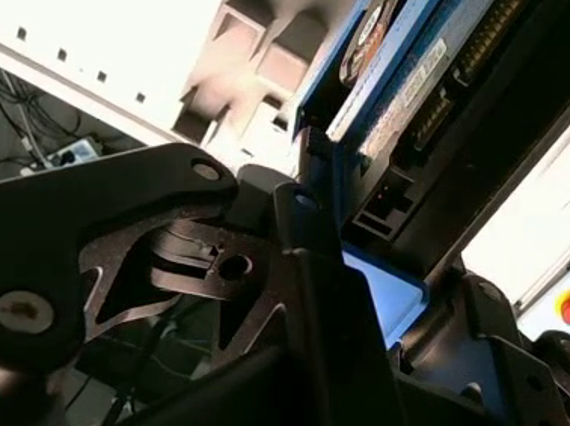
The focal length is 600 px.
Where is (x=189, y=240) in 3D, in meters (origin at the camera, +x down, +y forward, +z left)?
(0.005, 0.109, 0.017)

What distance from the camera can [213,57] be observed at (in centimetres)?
53.6

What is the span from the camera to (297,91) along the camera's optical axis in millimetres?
401

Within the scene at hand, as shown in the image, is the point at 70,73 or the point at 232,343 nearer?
the point at 232,343

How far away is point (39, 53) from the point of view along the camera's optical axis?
0.572m

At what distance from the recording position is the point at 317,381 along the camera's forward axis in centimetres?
7.6

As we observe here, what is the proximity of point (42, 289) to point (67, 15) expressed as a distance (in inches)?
21.15

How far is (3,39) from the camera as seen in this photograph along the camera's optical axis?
1.876 feet

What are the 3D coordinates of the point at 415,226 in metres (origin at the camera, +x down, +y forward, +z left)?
(0.003, 0.126, -0.028)

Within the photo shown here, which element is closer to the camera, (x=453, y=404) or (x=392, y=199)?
(x=453, y=404)

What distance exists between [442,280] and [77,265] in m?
0.081

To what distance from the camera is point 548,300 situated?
570 millimetres

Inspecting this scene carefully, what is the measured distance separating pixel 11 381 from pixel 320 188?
82 mm

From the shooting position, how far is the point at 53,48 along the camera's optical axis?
56.8 cm

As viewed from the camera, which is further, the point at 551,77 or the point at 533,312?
the point at 533,312

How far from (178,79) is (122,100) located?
0.062 meters

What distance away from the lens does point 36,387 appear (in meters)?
0.066

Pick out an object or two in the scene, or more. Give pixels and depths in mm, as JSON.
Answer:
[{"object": "disk", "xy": [438, 36], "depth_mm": 124}]
